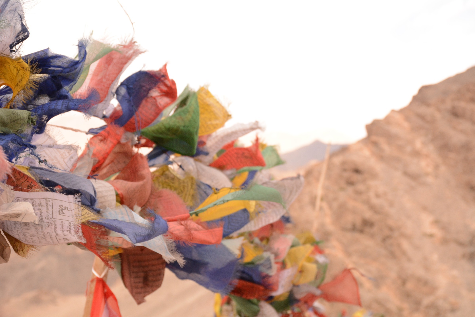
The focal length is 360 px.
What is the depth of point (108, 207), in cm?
67.9
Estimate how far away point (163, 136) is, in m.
0.856
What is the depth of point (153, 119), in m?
0.839
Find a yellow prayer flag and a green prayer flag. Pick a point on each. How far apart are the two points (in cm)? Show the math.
Yellow prayer flag: pixel (210, 112), depth ≈ 90.6 cm
Green prayer flag: pixel (248, 195), depth ≈ 73.6 cm
Offset across the image ≈ 21.3 cm
Depth offset = 90.6 - 73.6 = 17.0 cm
Distance = √(offset across the image² + depth offset²) = √(21.3² + 17.0²) = 27.3 cm
